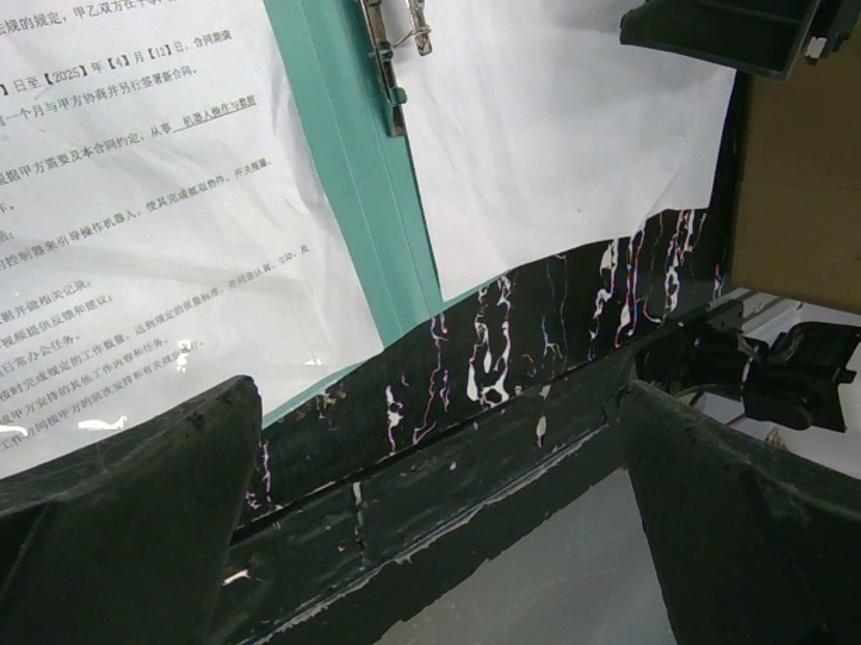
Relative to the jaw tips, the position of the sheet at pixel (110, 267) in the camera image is higher.
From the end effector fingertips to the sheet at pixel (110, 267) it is 15.9 centimeters.
